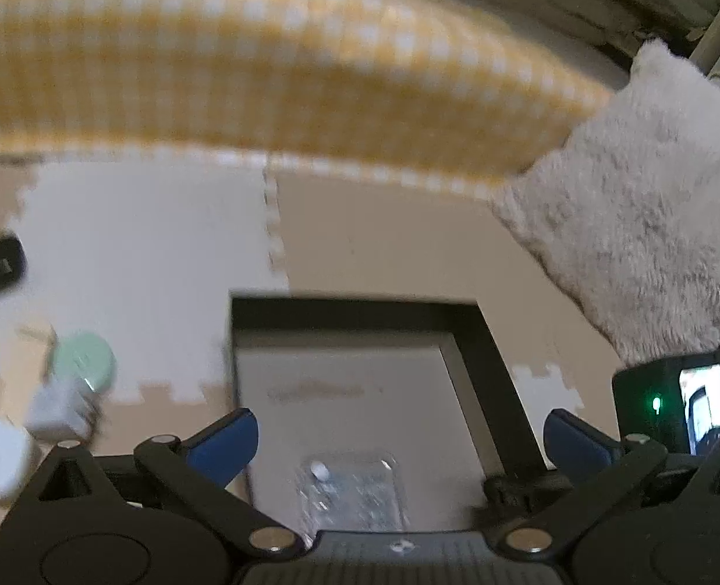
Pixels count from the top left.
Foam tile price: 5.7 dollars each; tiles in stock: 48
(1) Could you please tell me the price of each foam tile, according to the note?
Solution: 5.7 dollars each
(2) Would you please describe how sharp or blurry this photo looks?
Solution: Rather blurry and soft
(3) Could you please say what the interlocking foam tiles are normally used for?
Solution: They are normally used to cover a floor with a soft, cushioned surface.
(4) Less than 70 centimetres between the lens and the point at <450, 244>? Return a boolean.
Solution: true
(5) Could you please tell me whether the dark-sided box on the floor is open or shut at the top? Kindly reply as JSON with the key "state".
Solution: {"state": "open"}
